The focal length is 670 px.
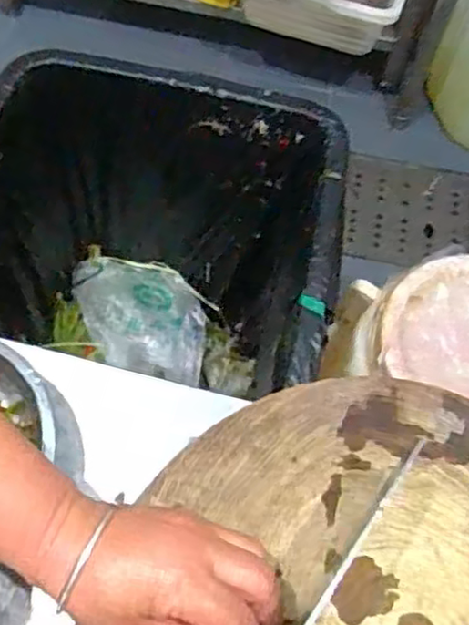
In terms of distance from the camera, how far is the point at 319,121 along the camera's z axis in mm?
811

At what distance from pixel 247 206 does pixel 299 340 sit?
0.359 meters

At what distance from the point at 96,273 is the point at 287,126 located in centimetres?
44.5

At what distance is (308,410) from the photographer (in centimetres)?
47.4

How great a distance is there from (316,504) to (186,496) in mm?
86

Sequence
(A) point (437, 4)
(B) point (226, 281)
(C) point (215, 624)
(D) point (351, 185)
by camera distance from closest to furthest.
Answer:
(C) point (215, 624), (B) point (226, 281), (A) point (437, 4), (D) point (351, 185)

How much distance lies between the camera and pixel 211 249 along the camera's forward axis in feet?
3.605

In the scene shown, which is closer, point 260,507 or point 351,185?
point 260,507

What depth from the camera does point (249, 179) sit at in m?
0.939

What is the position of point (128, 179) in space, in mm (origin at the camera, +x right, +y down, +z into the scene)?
(-163, -205, 1014)

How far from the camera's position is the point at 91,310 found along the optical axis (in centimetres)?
109.6

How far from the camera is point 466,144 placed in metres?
1.659

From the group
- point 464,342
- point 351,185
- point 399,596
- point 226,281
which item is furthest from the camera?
point 351,185

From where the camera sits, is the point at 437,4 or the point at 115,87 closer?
the point at 115,87

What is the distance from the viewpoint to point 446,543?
44.9 centimetres

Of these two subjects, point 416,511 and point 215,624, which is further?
point 416,511

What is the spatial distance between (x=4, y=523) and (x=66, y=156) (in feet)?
2.350

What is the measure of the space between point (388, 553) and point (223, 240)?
27.34 inches

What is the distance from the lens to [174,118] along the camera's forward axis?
0.869 m

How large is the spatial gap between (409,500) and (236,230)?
2.141 feet

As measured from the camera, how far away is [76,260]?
1093 millimetres

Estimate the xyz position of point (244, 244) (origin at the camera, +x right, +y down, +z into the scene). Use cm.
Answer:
(1.6, -11.0, 107.0)

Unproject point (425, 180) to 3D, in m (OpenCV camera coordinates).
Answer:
(0.454, -0.314, 1.573)
